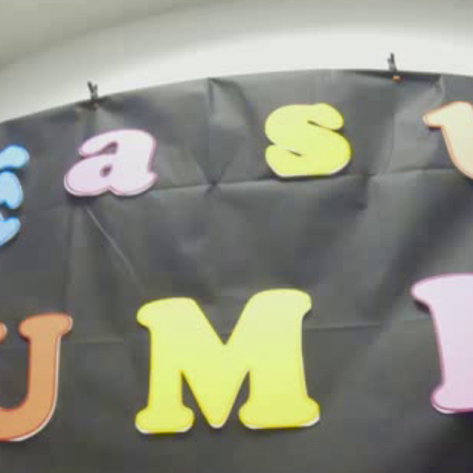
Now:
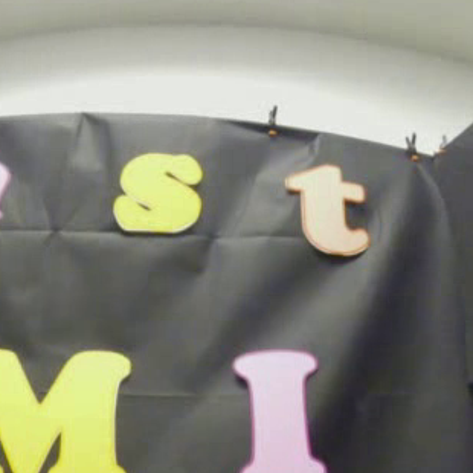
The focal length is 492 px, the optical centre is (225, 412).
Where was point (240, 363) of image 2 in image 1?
[418, 290]
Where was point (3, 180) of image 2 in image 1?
[149, 145]
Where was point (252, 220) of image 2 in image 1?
[402, 156]
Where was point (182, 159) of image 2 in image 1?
[320, 107]
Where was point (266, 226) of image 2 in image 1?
[416, 161]
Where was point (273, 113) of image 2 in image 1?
[391, 61]
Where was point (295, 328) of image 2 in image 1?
[464, 254]
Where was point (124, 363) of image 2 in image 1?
[304, 299]
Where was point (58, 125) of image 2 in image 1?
[189, 91]
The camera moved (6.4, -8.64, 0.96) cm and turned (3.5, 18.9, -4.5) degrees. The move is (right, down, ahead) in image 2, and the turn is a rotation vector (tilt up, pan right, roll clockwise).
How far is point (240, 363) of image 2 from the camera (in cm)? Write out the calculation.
In image 1: (418, 290)
Lens distortion: too large to triangulate
Depth ≈ 99.5 cm
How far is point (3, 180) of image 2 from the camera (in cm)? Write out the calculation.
In image 1: (149, 145)
Lens distortion: too large to triangulate
Depth ≈ 100.7 cm
